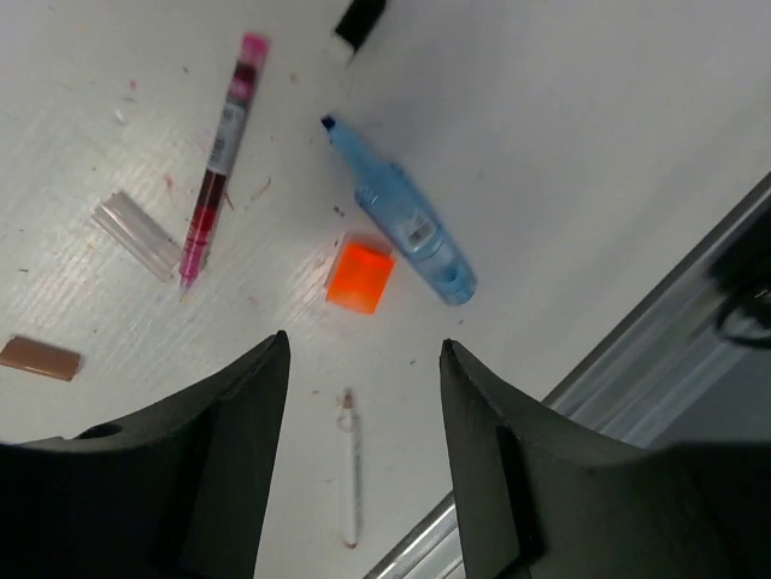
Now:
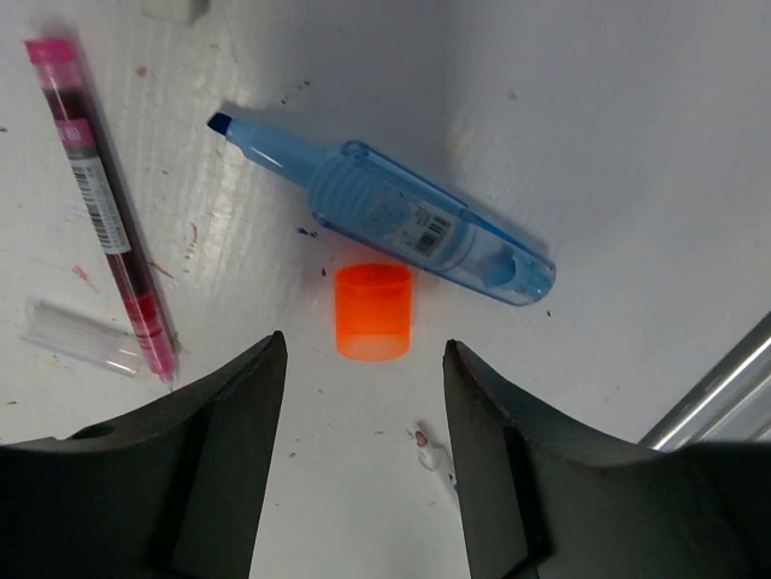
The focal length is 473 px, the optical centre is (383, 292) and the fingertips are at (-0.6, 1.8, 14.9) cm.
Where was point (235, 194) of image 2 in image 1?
[308, 169]
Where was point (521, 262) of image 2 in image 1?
[460, 273]
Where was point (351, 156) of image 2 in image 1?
[395, 170]
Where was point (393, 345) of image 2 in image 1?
[367, 303]
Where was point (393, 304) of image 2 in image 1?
[375, 276]
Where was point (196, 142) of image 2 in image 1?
[302, 129]
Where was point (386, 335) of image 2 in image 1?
[362, 297]
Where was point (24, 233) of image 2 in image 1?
[150, 137]
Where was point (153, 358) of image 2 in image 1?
[187, 261]
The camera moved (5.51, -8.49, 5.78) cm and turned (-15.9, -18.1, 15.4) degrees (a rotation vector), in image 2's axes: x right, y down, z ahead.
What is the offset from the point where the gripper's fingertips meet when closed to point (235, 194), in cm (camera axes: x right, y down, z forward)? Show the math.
In image 1: (308, 169)
Lens distortion: small
With the camera's turn undone = (308, 169) rotated by (15.9, 18.1, -15.4) degrees = (405, 24)
Parallax in x = 405 − 235 = 170 px
Pixels from centre = 405 − 383 = 22 px
Depth = (focal length × move right − pixels from centre × move ahead) ÷ parallax = (473 × 5.51 − 22 × 5.78) ÷ 170 = (2606.23 − 127.16) ÷ 170 = 2479.07 ÷ 170 = 14.6 cm
Right of the camera = (x − centre x) × depth ÷ focal length = (235 − 383) × 14.6 ÷ 473 = -4.6 cm
Down from the camera = (y − centre y) × depth ÷ focal length = (194 − 292) × 14.6 ÷ 473 = -3.0 cm
From the fingertips = (right, down, depth) − fingertips = (-4.6, -3.0, 14.6) − (-0.6, 1.8, 14.9) = (-4.0, -4.8, -0.3) cm
If I closed now, would that point be between the fingertips? no
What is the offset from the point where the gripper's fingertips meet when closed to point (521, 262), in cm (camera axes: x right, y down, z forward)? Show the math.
In image 1: (460, 273)
Lens distortion: small
With the camera's turn undone = (460, 273) rotated by (15.9, 18.1, -15.4) degrees = (608, 80)
Parallax in y = 80 − 262 = -182 px
Pixels from centre = 80 − 292 = -212 px
Depth = (focal length × move down − pixels from centre × move ahead) ÷ parallax = (473 × (-8.49) − (-212) × 5.78) ÷ (-182) = (-4015.77 − (-1225.36)) ÷ (-182) = -2790.41 ÷ (-182) = 15.3 cm
Right of the camera = (x − centre x) × depth ÷ focal length = (521 − 383) × 15.3 ÷ 473 = 4.5 cm
Down from the camera = (y − centre y) × depth ÷ focal length = (262 − 292) × 15.3 ÷ 473 = -1.0 cm
From the fingertips = (right, down, depth) − fingertips = (4.5, -1.0, 15.3) − (-0.6, 1.8, 14.9) = (5.1, -2.8, 0.4) cm
If I closed now, would that point be between the fingertips? no
